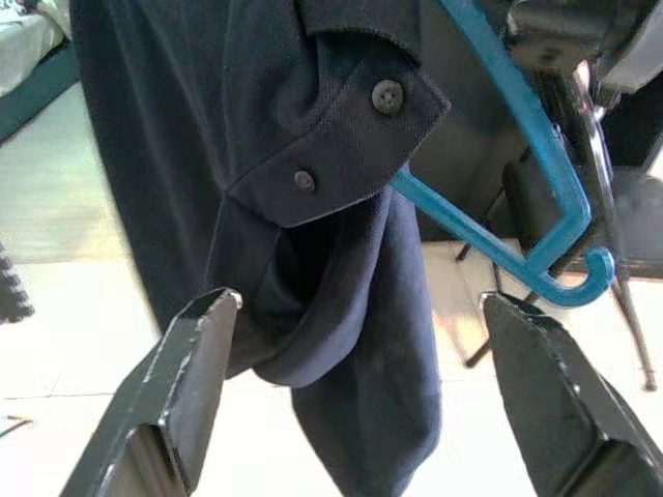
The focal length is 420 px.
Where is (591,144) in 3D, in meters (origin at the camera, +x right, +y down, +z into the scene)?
(0.392, -0.156, 0.633)

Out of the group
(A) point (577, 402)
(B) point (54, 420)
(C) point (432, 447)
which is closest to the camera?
(A) point (577, 402)

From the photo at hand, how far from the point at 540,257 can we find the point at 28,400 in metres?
1.063

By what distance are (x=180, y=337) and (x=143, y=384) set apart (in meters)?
0.012

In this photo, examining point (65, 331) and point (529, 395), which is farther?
point (65, 331)

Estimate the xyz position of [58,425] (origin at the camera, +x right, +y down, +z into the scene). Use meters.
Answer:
(-0.557, 0.361, 0.849)

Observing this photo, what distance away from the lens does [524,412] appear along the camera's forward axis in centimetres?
8.8

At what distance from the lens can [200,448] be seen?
0.264 ft

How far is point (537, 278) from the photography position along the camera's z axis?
0.469ft

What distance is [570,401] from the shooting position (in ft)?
0.233

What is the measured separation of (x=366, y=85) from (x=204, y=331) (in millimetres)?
68

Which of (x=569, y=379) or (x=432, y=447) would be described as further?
(x=432, y=447)

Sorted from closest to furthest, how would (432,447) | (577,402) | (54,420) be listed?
1. (577,402)
2. (432,447)
3. (54,420)

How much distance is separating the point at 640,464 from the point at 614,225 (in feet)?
2.468

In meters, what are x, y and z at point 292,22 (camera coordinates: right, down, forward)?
(-0.010, -0.054, 0.101)

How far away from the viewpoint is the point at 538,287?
14.4cm

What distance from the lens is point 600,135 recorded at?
0.635 meters

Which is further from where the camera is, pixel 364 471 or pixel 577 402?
pixel 364 471

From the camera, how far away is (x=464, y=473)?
0.836 m

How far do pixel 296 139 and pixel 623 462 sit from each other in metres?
0.095

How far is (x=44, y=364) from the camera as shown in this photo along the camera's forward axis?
90.8 centimetres

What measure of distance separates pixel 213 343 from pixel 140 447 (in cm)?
2.8

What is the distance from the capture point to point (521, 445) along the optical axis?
0.293ft
